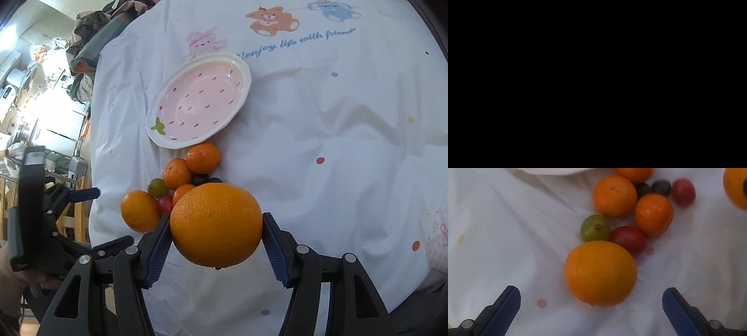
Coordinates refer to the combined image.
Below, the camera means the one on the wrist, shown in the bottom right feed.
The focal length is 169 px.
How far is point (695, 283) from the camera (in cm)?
14.7
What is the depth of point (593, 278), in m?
0.118
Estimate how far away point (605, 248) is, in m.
0.128
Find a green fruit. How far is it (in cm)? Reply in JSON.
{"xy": [595, 228], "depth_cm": 15.1}
